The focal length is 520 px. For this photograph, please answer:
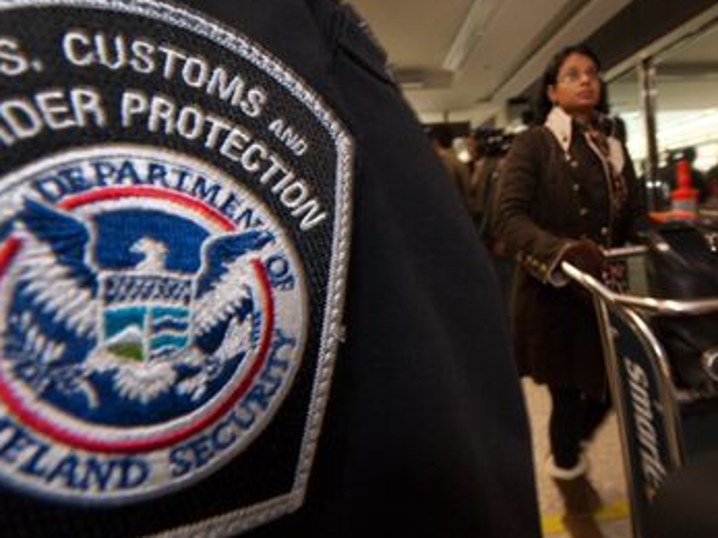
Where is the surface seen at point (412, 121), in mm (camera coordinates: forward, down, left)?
(337, -94, -36)

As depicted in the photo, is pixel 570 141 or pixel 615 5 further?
pixel 615 5

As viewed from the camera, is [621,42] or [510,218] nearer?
[510,218]

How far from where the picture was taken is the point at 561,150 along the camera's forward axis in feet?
4.41

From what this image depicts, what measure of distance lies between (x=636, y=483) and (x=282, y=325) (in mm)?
1048

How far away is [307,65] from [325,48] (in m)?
0.03

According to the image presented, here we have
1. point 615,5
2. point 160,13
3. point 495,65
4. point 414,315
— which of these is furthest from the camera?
point 495,65

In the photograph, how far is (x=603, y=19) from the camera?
16.3 ft

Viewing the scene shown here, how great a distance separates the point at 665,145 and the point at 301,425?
5.50m

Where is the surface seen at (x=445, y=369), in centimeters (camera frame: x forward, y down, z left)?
(28, 5, -5)

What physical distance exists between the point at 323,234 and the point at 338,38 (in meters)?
0.12

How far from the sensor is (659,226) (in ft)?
3.16

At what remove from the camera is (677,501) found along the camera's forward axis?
0.57 m

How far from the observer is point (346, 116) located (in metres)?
0.28

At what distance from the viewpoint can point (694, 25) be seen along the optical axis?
12.5 ft

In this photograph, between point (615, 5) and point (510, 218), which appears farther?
point (615, 5)

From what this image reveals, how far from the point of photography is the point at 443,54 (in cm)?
683

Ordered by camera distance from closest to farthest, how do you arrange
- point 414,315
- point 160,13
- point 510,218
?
point 160,13, point 414,315, point 510,218

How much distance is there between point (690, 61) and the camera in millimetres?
4204

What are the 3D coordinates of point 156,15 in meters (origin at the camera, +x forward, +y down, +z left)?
(0.23, -0.10, 0.08)

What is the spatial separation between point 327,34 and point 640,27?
212 inches

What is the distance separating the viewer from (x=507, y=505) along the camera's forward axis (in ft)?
0.97

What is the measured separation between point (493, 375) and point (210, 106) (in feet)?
0.72
